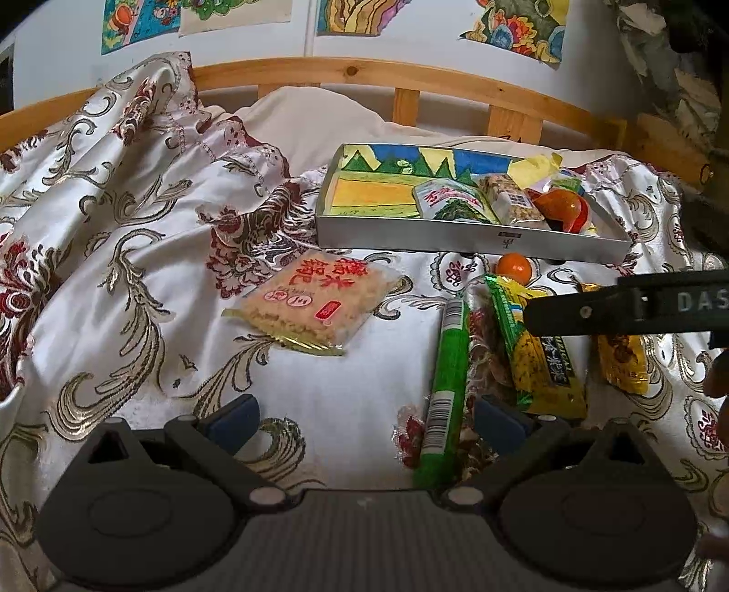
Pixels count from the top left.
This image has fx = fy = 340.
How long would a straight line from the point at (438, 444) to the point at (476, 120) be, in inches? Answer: 25.2
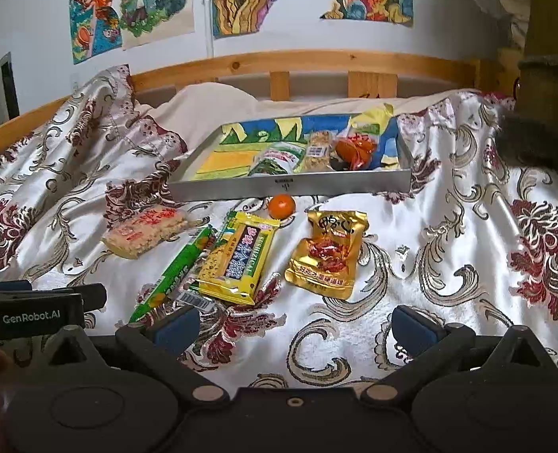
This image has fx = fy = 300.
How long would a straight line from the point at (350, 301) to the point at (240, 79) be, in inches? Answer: 25.2
